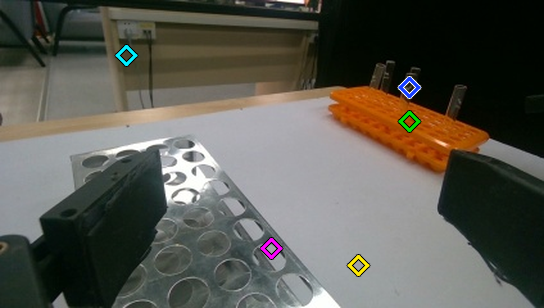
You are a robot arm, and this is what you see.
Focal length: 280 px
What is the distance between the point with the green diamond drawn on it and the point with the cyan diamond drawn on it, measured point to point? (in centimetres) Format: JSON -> {"result_cm": 141.4}
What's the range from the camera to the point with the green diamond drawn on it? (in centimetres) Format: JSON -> {"result_cm": 44.4}
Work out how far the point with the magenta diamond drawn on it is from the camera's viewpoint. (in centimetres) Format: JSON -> {"result_cm": 16.6}
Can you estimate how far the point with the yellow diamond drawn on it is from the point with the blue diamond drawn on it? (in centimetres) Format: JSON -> {"result_cm": 35.3}
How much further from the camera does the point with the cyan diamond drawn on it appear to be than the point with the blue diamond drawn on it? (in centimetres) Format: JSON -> {"result_cm": 91.2}
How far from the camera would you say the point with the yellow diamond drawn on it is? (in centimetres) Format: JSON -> {"result_cm": 25.1}
